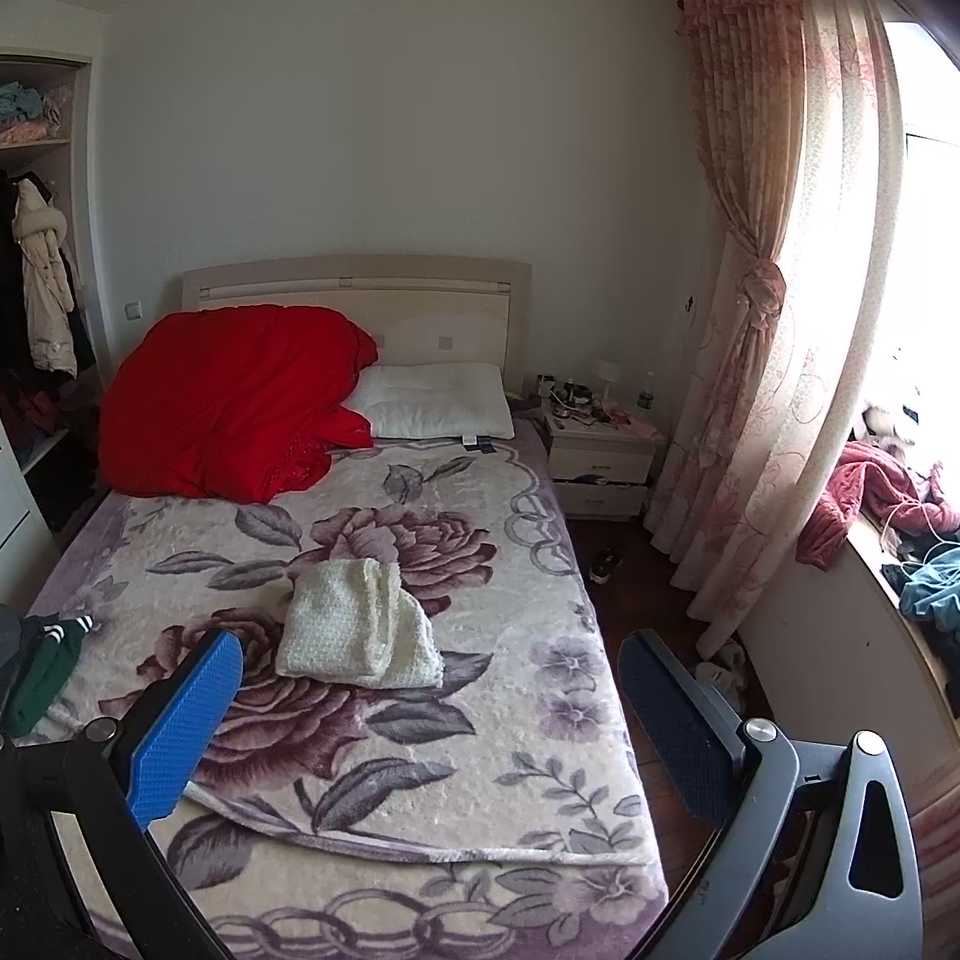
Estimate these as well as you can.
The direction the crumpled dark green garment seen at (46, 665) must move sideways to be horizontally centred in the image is right.
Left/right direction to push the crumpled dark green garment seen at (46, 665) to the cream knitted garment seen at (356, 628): right.
